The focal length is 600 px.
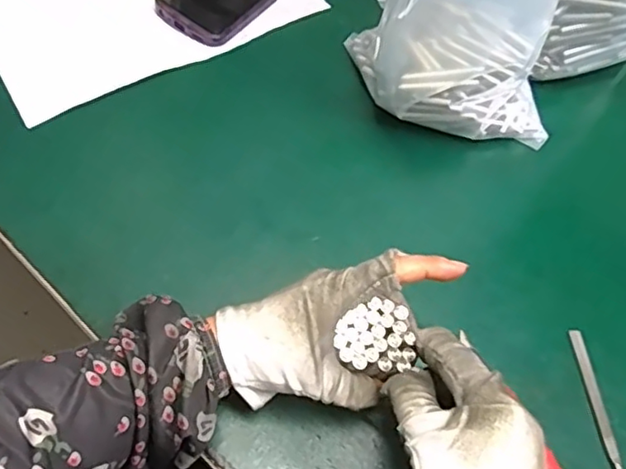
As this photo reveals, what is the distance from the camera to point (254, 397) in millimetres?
344

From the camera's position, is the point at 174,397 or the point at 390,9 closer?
the point at 174,397

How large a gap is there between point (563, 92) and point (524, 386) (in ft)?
0.943

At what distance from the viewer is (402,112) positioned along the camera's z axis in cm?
47.1

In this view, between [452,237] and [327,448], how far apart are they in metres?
0.182

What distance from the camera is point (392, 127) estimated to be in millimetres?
503

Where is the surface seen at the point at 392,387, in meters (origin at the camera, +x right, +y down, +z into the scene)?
(0.043, 0.084, 0.323)

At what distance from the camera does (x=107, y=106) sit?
497 millimetres

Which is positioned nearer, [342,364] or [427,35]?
[342,364]

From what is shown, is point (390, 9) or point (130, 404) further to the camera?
point (390, 9)

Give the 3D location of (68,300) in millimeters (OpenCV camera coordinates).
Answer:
(-166, 45, 394)

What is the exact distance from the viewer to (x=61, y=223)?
43.2 centimetres

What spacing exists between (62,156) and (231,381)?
0.251 m

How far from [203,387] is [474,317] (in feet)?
0.624

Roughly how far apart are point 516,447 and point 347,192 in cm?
23.8

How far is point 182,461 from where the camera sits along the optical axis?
33.3cm

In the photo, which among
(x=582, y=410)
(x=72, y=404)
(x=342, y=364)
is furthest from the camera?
(x=582, y=410)

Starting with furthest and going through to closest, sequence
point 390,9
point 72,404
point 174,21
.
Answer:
1. point 174,21
2. point 390,9
3. point 72,404

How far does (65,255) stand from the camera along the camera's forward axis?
0.416m

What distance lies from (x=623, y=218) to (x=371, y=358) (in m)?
0.263

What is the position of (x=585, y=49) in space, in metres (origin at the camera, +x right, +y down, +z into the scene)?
(0.217, -0.146, 0.498)

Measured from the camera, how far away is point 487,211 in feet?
1.522

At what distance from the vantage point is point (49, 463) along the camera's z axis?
285 millimetres
